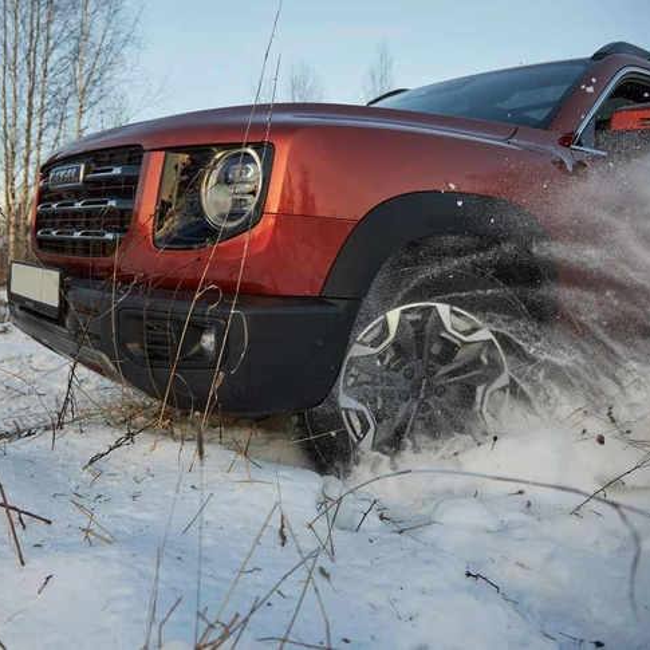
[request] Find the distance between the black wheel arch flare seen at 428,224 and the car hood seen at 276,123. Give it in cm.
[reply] The distance is about 43.8 centimetres.
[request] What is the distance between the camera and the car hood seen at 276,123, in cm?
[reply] The camera is 141.5 centimetres from the car hood seen at 276,123.
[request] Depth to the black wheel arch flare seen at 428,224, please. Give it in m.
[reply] Roughly 1.504 metres from the viewpoint.
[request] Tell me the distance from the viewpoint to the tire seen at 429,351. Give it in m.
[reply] Roughly 1.652 metres.
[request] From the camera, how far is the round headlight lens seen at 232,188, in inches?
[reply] Close to 56.4 inches.
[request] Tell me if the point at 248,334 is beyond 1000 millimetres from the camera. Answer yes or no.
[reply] Yes
